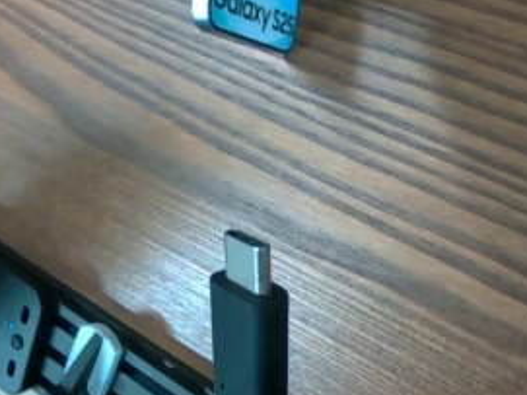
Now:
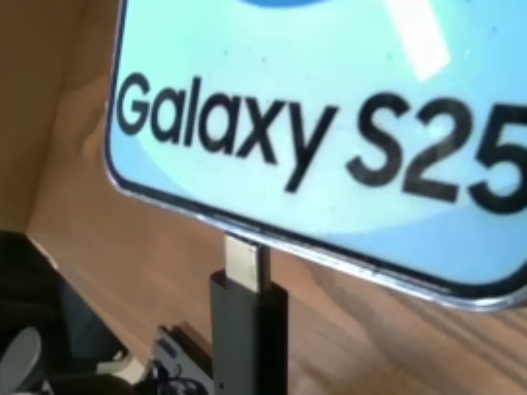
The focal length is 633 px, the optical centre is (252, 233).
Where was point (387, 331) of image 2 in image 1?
[74, 106]
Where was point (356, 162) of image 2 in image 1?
moved
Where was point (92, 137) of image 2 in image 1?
out of view
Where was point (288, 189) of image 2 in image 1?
moved
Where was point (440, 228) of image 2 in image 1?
out of view
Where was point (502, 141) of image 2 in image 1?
moved
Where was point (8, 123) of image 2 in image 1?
out of view
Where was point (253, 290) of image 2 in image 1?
moved
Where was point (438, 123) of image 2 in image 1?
out of view
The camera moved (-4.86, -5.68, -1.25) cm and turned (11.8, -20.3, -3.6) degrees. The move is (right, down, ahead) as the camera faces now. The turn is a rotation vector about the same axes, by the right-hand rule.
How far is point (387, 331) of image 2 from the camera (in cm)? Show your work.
Match in image 1: (74, 106)
Lens distortion: small
Corrected for the turn = (74, 106) rotated by (-11.8, 20.3, 3.6) degrees = (309, 238)
Parallax in y = 238 − 331 = -93 px
Pixels from centre = 238 − 233 = 5 px
Depth = (focal length × move down − pixels from centre × move ahead) / parallax = (633 × (-5.68) − 5 × (-1.25)) / (-93) = (-3595.44 − (-6.25)) / (-93) = -3589.19 / (-93) = 38.6 cm
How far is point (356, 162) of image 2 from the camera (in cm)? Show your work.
Match in image 1: it moved, so can't triangulate
Depth ≈ 6.2 cm
